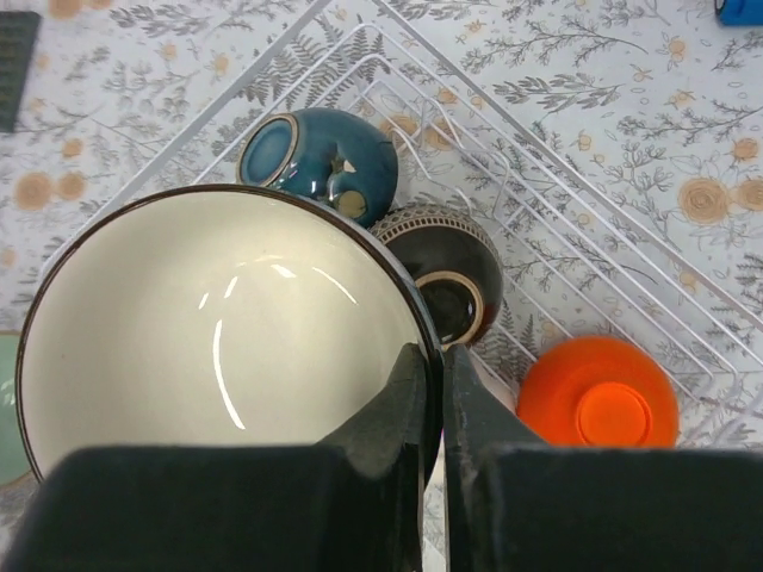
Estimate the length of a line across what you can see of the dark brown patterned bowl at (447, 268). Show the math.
Real span ≈ 9.4 cm
Edges: (410, 205), (489, 325)
Span in the image = √((489 − 410)² + (325 − 205)²) = 144 px
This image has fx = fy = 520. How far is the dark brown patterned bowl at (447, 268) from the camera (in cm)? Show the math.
Distance = focal length × real span ÷ span in the image = 520 × 9.4 ÷ 144 = 33.9 cm
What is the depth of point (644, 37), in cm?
44.5
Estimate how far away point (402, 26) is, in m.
0.474
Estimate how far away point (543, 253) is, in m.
0.425
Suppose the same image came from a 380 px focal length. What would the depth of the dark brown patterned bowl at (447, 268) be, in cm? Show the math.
Distance = focal length × real span ÷ span in the image = 380 × 9.4 ÷ 144 = 24.8 cm
